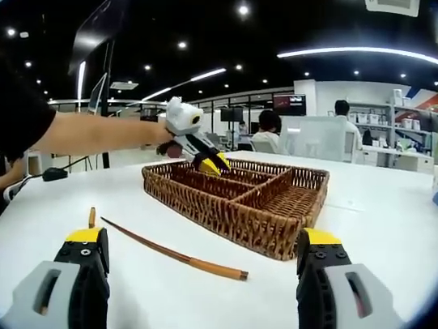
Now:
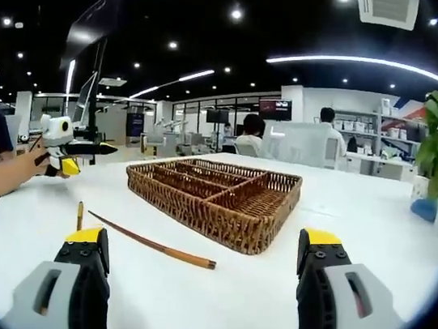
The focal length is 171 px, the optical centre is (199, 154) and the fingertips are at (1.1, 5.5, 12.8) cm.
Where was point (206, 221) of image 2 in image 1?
[233, 225]
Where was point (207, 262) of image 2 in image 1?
[239, 273]
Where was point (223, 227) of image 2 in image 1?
[253, 231]
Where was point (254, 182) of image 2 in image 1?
[280, 179]
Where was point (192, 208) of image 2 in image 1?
[217, 211]
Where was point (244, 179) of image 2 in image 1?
[269, 176]
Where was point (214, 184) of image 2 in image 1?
[238, 183]
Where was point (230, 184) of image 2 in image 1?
[255, 182]
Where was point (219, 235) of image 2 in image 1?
[250, 240]
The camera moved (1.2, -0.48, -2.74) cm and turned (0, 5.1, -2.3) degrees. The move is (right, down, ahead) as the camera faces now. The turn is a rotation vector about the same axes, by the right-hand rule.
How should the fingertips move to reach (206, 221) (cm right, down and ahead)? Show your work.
Match in image 1: (233, 225)
Lens distortion: too large to triangulate
Estimated depth ≈ 21.9 cm
Right of the camera ≈ 0.8 cm
Down from the camera ≈ 9.1 cm
From the fingertips = (right, down, depth) - fingertips = (0.8, 9.1, 21.9) - (1.1, 5.5, 12.8) = (-0.3, 3.6, 9.1) cm
Between the fingers? no
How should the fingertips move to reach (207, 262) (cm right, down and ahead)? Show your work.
Match in image 1: (239, 273)
Lens distortion: too large to triangulate
Estimated depth ≈ 15.8 cm
Right of the camera ≈ 0.8 cm
Down from the camera ≈ 11.7 cm
From the fingertips = (right, down, depth) - fingertips = (0.8, 11.7, 15.8) - (1.1, 5.5, 12.8) = (-0.3, 6.2, 3.0) cm
Between the fingers? no
